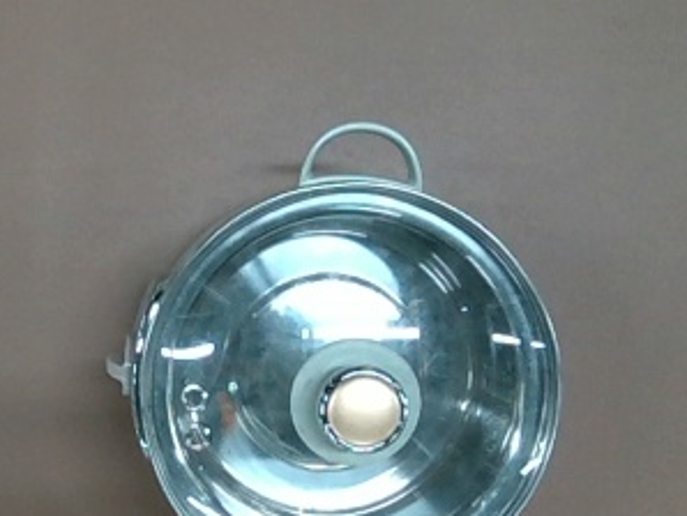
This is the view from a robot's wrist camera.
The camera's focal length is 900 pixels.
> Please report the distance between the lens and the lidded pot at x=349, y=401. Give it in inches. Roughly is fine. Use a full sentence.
The camera is separated from the lidded pot at x=349, y=401 by 18 inches.
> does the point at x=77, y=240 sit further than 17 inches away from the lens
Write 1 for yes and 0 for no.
1
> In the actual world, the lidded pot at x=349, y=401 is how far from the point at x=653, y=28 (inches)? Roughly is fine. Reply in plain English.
Straight-line distance, the lidded pot at x=349, y=401 to the point at x=653, y=28: 15 inches.
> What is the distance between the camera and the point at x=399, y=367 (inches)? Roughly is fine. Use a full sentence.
The estimated depth of the point at x=399, y=367 from the camera is 19 inches.
